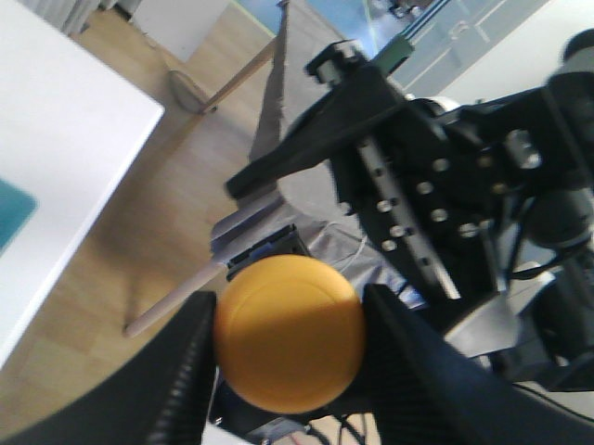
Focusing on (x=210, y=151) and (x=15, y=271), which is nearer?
(x=15, y=271)

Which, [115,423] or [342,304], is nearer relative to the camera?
[115,423]

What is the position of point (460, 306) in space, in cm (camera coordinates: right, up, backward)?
(7.0, -4.5, -19.5)

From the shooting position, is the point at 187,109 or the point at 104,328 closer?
the point at 104,328

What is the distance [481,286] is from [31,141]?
0.643 m

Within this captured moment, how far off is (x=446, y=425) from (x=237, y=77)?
2337 millimetres

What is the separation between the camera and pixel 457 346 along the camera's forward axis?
0.184 m

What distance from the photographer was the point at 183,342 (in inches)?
3.48

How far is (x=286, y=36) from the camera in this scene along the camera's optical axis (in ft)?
5.312

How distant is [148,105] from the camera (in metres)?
0.864

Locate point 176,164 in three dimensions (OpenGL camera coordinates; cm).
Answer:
(-53.5, 16.7, -202.6)

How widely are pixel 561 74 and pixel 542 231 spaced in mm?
120

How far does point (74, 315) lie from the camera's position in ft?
4.426

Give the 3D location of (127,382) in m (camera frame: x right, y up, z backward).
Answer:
(-0.028, -0.030, -0.075)

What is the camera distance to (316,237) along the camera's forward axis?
1.067 metres

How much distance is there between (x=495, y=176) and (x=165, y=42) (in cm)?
257.7

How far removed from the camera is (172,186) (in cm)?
192.8

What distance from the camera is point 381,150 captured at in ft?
0.655

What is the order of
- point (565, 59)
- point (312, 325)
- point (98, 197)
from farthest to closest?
1. point (98, 197)
2. point (565, 59)
3. point (312, 325)

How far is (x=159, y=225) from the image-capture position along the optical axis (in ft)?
5.775

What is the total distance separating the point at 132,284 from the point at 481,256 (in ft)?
4.944

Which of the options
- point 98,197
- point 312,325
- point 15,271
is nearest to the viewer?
point 312,325

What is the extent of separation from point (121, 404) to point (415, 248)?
0.161 meters
